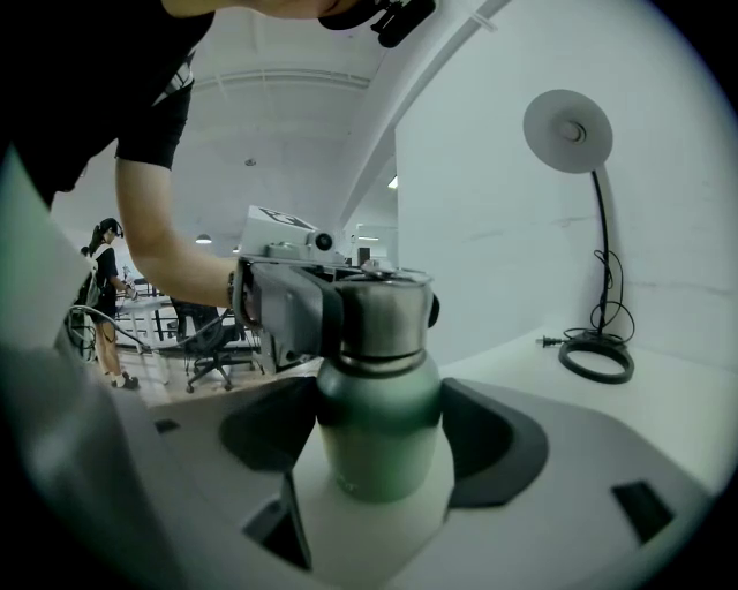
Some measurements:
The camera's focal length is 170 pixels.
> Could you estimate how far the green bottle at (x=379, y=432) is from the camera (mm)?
79 mm
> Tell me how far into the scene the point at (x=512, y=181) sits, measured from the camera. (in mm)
418 mm
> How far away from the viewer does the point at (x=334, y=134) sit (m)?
2.541 m
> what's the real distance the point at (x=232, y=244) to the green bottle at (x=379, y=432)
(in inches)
244.6 in
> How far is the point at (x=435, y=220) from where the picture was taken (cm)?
81.5 cm
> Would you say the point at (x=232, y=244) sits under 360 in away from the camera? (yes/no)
yes
